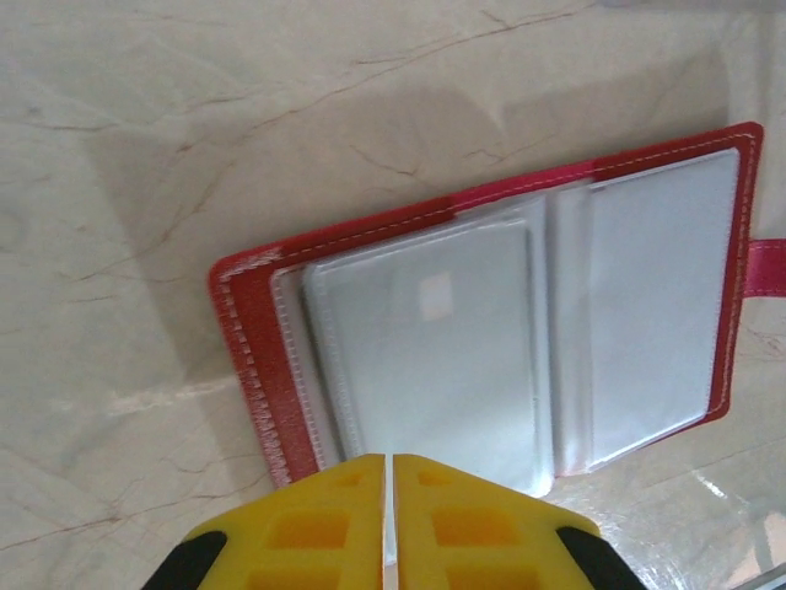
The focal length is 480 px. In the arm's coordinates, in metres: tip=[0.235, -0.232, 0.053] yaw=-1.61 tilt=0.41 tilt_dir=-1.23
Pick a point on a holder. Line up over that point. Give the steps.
Holder: at (246, 315)
Spot straight below the gripper: (346, 409)
Error right in the picture ≈ -0.021 m
Error up in the picture ≈ 0.026 m
Picture right, in the arm's axes = (cos(yaw), sin(yaw)) = (cos(-1.61), sin(-1.61)) = (-0.039, -0.999)
Picture up, in the arm's axes = (-sin(yaw), cos(yaw)) = (0.999, -0.039)
Move = error right × picture right + error up × picture up = -0.021 × (-0.039, -0.999) + 0.026 × (0.999, -0.039) = (0.027, 0.020) m
New position = tip + move = (0.235, -0.232) + (0.027, 0.020) = (0.262, -0.212) m
Distance to move = √(0.027² + 0.020²) = 0.034 m
Already lined up (within 0.02 m)? 0.034 ≥ 0.02, so no
